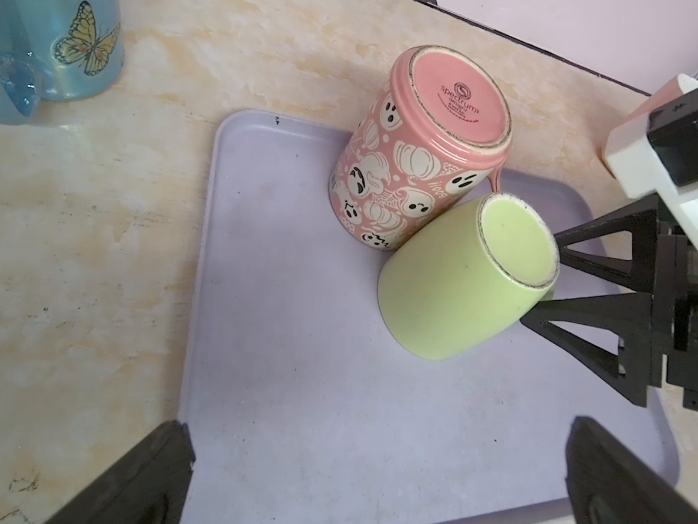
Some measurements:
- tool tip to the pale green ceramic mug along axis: 11.9 centimetres
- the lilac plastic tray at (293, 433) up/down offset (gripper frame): down by 11.2 centimetres
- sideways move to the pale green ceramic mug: right by 5.0 centimetres
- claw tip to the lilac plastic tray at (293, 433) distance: 14.8 centimetres
